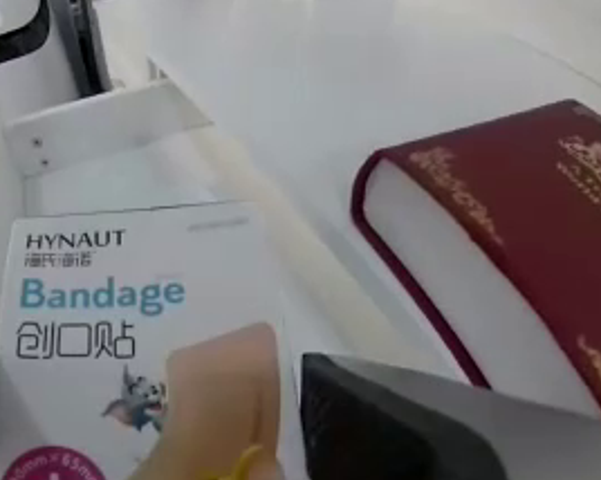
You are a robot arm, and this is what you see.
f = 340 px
I want to know how far the box seen at (137,438) is from the camera.
66 millimeters.

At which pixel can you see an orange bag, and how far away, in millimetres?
I don't see an orange bag.

